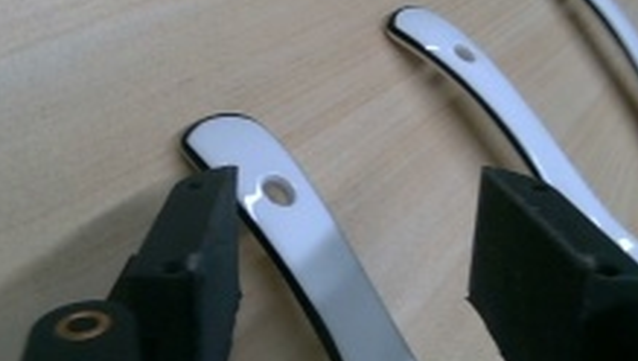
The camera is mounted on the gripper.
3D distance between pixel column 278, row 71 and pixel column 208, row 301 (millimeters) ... 74
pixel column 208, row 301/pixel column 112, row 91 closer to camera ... pixel column 208, row 301
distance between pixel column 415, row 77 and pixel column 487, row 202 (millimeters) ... 71
